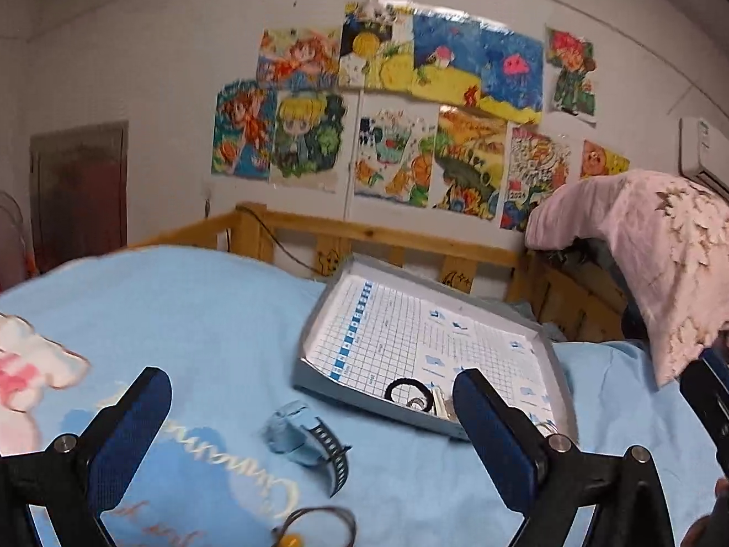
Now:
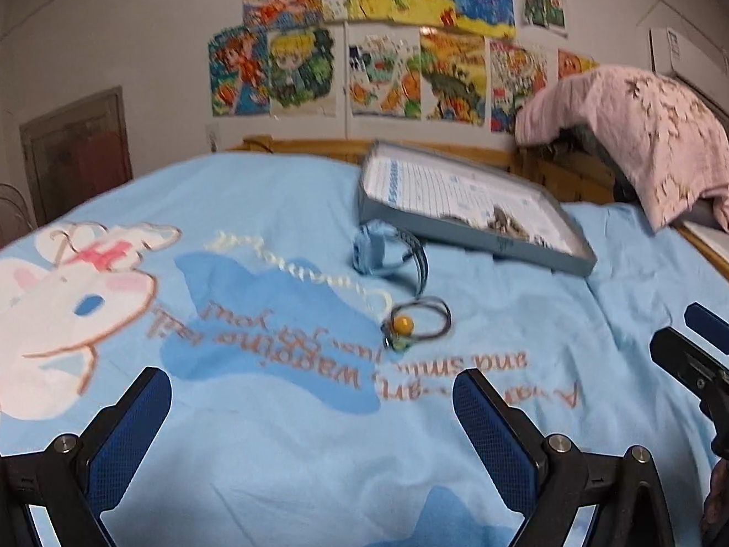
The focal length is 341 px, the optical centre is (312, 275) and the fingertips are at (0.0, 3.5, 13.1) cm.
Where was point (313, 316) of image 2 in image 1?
[193, 513]
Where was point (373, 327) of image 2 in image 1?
[262, 533]
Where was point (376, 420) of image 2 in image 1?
out of view
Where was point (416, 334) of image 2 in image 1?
out of view
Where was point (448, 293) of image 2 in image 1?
[370, 497]
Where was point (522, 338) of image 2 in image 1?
out of view
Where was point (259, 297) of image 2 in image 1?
[139, 479]
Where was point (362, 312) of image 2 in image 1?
[253, 513]
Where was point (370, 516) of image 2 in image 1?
out of view
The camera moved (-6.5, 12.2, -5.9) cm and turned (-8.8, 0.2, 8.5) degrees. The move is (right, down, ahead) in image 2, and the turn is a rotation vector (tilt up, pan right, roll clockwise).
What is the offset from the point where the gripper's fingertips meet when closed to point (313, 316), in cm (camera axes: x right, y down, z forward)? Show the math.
Match in image 1: (193, 513)
Lens distortion: too large to triangulate
Depth by eye ≈ 27.8 cm
Right of the camera = (x - centre x) · depth / focal length = (313 - 312) · 27.8 / 341 = 0.1 cm
Down from the camera = (y - centre y) · depth / focal length = (316 - 275) · 27.8 / 341 = 3.3 cm
From the fingertips = (right, down, depth) - fingertips = (0.1, 3.3, 27.8) - (0.0, 3.5, 13.1) = (0.1, -0.2, 14.7) cm
Between the fingers? no
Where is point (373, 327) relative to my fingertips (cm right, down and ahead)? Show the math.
Match in image 1: (262, 533)
Lens distortion: too large to triangulate
Depth by eye ≈ 28.7 cm
Right of the camera = (x - centre x) · depth / focal length = (373 - 312) · 28.7 / 341 = 5.1 cm
Down from the camera = (y - centre y) · depth / focal length = (327 - 275) · 28.7 / 341 = 4.4 cm
From the fingertips = (right, down, depth) - fingertips = (5.1, 4.4, 28.7) - (0.0, 3.5, 13.1) = (5.1, 0.9, 15.6) cm
Between the fingers? no
